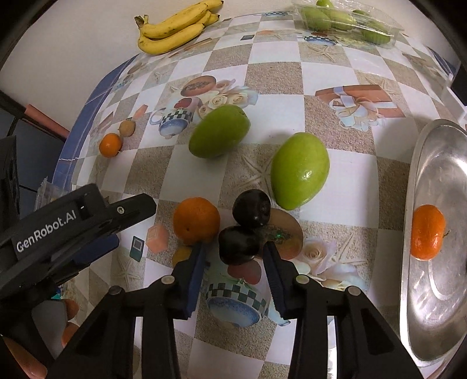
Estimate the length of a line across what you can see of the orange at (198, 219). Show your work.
True span ≈ 3.7 cm
Edges: (172, 226), (219, 215)
Span in pixels = √((219 - 172)² + (226 - 215)²) = 48 px
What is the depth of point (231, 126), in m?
0.131
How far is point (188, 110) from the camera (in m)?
0.191
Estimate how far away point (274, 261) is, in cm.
9.2
